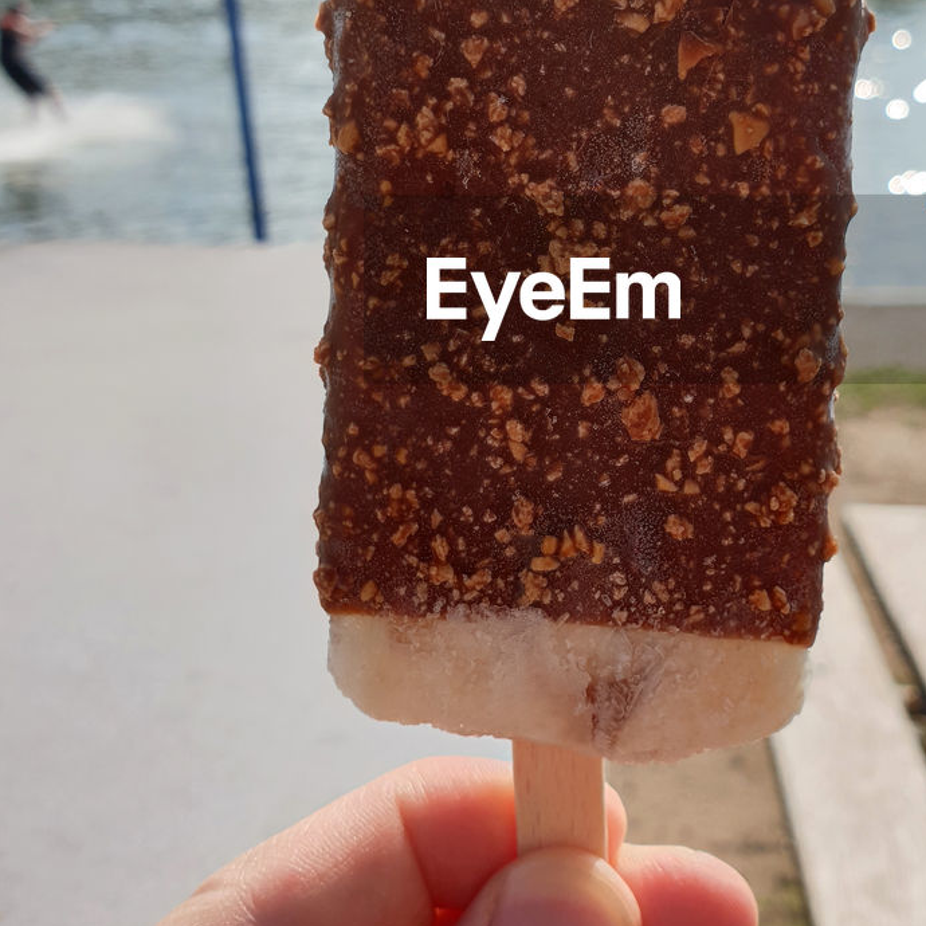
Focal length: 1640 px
the wooden popsicle stick at (558,797) / the ice cream bar at (575,210) distance: 7 cm
the spot at (497,46) / the spot at (694,57) distance: 2 cm
the spot at (740,494) / the spot at (571,71) distance: 4 cm
range to the spot at (497,46): 15 cm
the wooden popsicle stick at (558,797) z distance from camera: 18 cm
depth to the ice cream bar at (575,210): 15 cm
camera depth of the spot at (694,57): 15 cm
measured depth of the spot at (740,494): 16 cm
